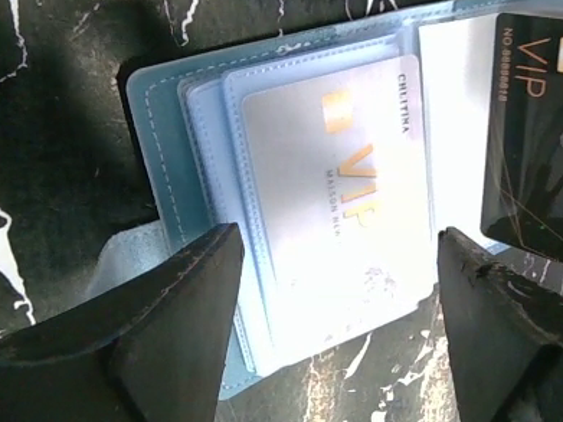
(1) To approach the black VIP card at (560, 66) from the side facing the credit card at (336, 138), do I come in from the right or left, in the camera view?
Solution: left
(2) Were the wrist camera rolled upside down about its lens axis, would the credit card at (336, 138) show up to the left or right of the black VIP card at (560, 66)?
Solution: right
